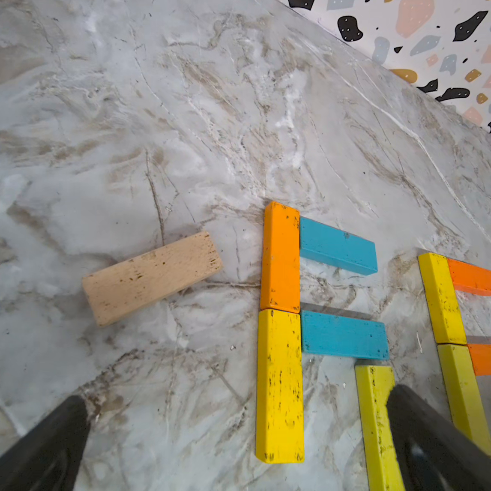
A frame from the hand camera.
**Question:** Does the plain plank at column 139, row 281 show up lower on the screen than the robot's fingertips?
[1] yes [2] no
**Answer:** [2] no

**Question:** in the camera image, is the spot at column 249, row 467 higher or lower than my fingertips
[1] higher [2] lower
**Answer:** [2] lower

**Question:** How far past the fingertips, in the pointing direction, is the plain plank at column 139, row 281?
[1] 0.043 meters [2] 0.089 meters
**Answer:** [2] 0.089 meters

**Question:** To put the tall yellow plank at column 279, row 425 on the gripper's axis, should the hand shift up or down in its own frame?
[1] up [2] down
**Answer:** [2] down

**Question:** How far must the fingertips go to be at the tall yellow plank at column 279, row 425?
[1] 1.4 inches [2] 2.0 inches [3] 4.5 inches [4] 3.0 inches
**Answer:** [3] 4.5 inches

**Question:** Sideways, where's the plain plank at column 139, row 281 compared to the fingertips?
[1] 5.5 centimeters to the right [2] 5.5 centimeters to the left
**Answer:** [2] 5.5 centimeters to the left

